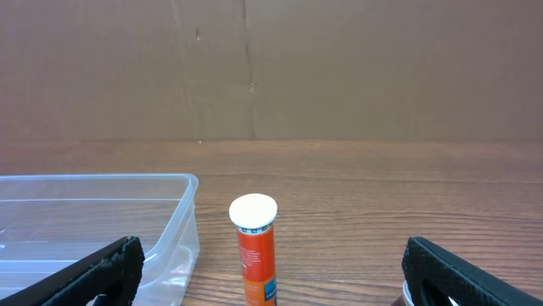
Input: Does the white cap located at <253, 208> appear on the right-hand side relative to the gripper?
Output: No.
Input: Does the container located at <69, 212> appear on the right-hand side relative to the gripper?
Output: No.
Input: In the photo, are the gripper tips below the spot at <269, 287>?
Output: No.
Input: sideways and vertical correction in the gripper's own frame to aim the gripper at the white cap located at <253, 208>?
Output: 0.5 inches left, 1.9 inches down.
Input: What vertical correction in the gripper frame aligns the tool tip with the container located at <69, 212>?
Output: 6.0 inches down.
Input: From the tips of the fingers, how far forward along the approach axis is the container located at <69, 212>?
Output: 8.8 inches.
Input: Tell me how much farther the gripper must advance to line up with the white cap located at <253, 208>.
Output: 3.6 inches.
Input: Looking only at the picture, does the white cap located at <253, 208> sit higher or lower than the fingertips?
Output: Higher.
